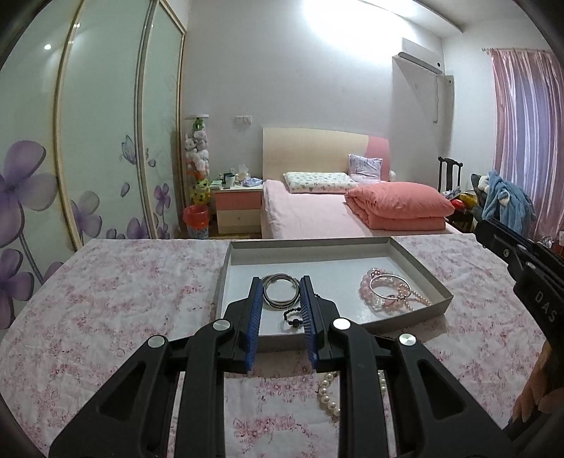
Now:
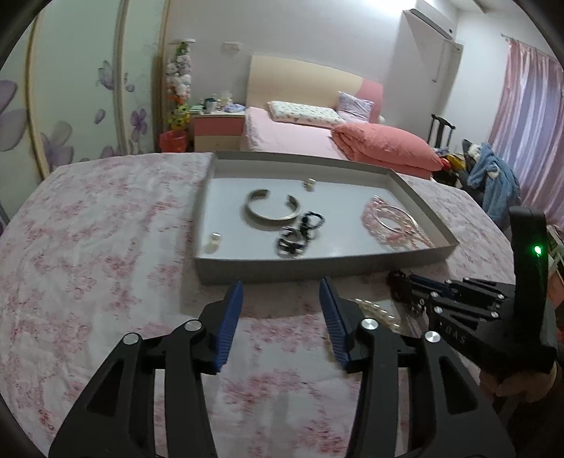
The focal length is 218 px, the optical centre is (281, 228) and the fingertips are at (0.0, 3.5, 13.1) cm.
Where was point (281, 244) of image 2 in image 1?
[286, 320]
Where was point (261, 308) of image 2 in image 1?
[267, 371]
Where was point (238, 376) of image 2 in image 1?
[247, 417]
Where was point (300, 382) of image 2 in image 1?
[295, 423]
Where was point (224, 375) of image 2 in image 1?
[236, 417]
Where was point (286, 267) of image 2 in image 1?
[288, 339]
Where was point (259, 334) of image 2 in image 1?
[265, 389]
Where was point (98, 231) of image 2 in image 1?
[136, 306]
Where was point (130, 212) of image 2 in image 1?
[162, 293]
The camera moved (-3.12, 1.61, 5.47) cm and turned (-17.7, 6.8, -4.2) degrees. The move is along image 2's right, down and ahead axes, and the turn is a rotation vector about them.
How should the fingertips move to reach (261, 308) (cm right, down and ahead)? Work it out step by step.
Same point in image 1: (267, 371)
Lens distortion: too large to triangulate
Depth by eye ≈ 16.7 cm
Right of the camera ≈ -1.6 cm
Down from the camera ≈ 6.5 cm
From the fingertips = (right, down, depth) - fingertips = (-1.6, 6.5, 16.7) - (0.0, 3.5, 13.1) = (-1.6, 3.0, 3.6) cm
Between the fingers? no
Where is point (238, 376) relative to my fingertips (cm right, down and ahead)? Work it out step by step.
Same point in image 1: (247, 417)
Lens distortion: too large to triangulate
Depth by eye ≈ 12.3 cm
Right of the camera ≈ -2.9 cm
Down from the camera ≈ 10.2 cm
From the fingertips = (right, down, depth) - fingertips = (-2.9, 10.2, 12.3) - (0.0, 3.5, 13.1) = (-2.9, 6.7, -0.8) cm
Between the fingers? no
